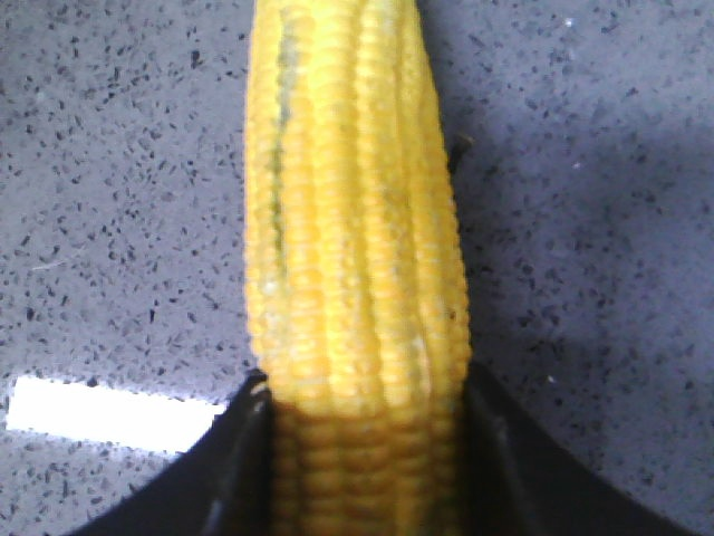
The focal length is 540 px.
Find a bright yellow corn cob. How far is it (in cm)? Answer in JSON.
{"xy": [355, 285], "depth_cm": 9.6}
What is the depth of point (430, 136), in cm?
11.5
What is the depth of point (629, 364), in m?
0.143
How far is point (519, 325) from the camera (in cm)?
14.6
